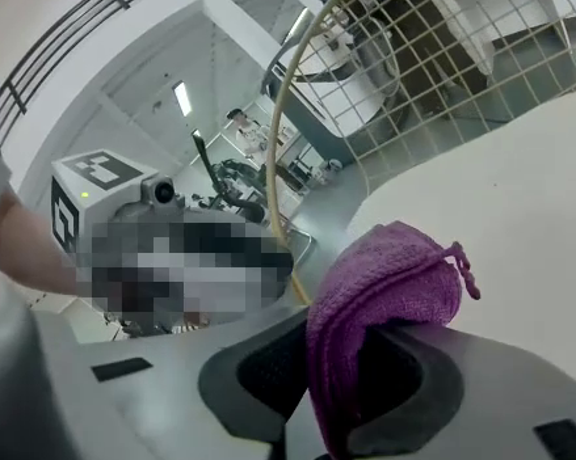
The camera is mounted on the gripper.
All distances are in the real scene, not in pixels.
<question>What distance separates point 353,330 from point 176,58?</question>
<answer>About 3823 millimetres.</answer>
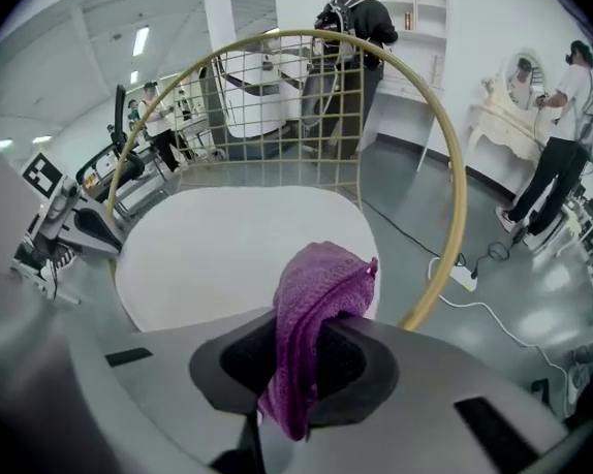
<question>What distance separates point 218,178 from point 360,275?</question>
<answer>About 1597 millimetres.</answer>
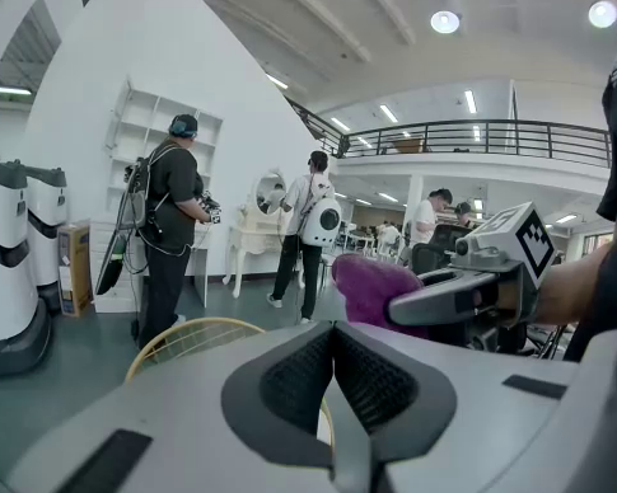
<question>What distance separates point 297,168 from point 267,99?</question>
<answer>About 1060 millimetres.</answer>
